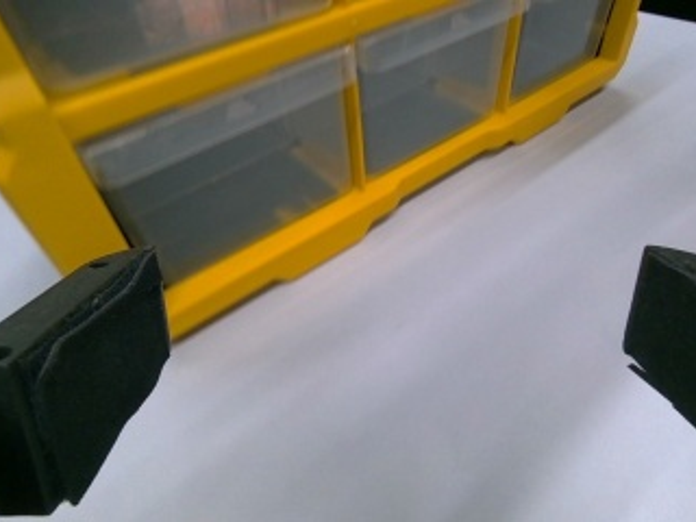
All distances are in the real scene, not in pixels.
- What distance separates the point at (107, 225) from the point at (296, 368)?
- About 9.8 cm, straight-line.
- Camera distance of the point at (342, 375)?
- Maybe 21.0 cm.
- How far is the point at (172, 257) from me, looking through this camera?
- Around 21.5 cm.
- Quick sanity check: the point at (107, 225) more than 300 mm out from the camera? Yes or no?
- No
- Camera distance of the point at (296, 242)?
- Depth: 23.8 cm.
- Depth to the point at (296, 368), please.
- Somewhere near 21.4 cm.
